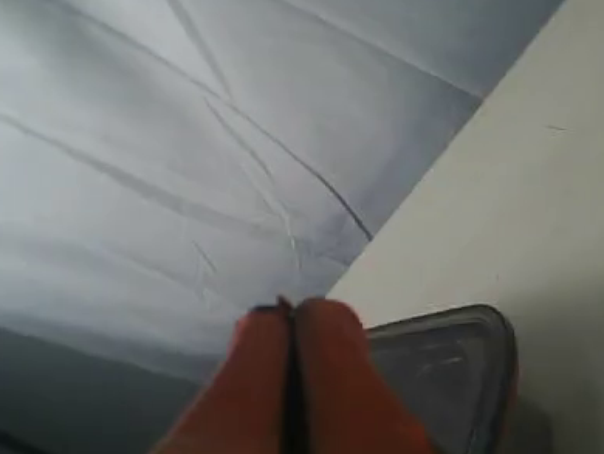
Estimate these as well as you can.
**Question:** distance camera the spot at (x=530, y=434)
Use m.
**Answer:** 0.422

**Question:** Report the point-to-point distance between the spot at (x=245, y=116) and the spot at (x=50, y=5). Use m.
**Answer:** 0.230

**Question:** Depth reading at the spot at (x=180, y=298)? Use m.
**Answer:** 1.030

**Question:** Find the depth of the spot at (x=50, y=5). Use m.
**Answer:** 0.755

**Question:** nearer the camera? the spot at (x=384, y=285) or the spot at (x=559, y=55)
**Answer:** spot at (x=559, y=55)

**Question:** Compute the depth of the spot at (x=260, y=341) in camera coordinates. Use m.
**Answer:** 0.102

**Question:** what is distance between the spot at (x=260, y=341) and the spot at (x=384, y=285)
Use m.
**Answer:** 0.631

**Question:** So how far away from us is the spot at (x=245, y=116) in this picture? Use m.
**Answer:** 0.830

